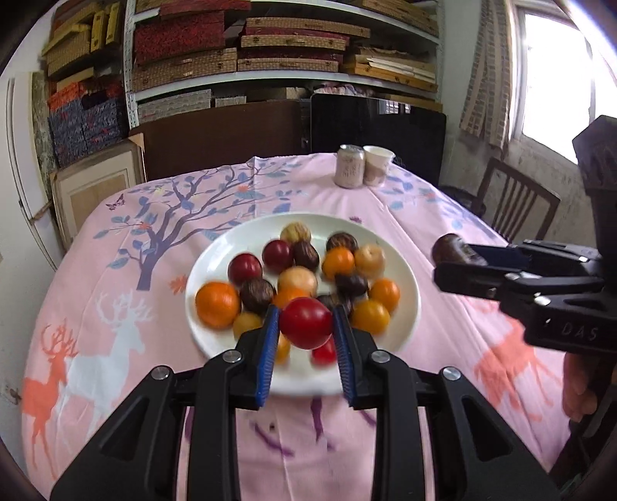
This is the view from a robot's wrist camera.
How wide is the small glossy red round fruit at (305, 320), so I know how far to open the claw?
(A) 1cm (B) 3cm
B

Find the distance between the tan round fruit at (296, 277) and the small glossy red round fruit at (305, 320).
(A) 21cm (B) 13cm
B

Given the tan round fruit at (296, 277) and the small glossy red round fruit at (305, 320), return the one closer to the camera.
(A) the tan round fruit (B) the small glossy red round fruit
B

